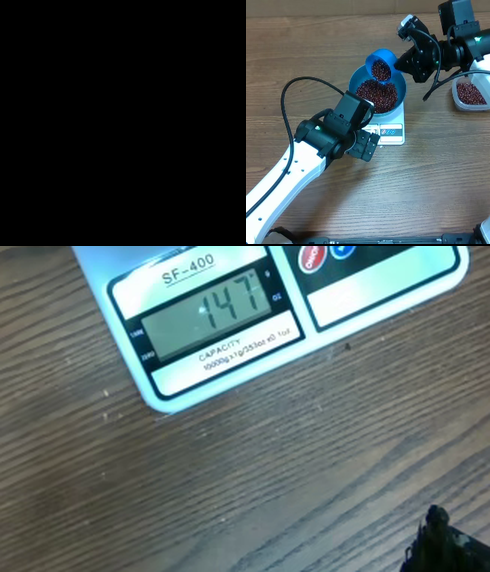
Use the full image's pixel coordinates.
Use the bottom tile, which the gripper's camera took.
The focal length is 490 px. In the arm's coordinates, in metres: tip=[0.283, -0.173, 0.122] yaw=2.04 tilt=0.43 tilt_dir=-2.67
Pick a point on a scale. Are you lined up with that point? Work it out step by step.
Scale: pixel (339, 284)
Where the gripper would land: (189, 440)
Offset right in the image ≈ 0.063 m
Offset up in the image ≈ 0.070 m
Image right, in the arm's axes = (cos(yaw), sin(yaw)) = (cos(2.04), sin(2.04)) = (-0.452, 0.892)
Image up, in the arm's axes = (-sin(yaw), cos(yaw)) = (-0.892, -0.452)
Move = offset right × image right + offset up × image up = 0.063 × (-0.452, 0.892) + 0.070 × (-0.892, -0.452) = (-0.091, 0.025) m
New position = tip + move = (0.283, -0.173) + (-0.091, 0.025) = (0.192, -0.148) m
Length of the move = √((-0.091)² + 0.025²) = 0.094 m
Lined up (within 0.02 m)? 0.094 ≥ 0.02, so no
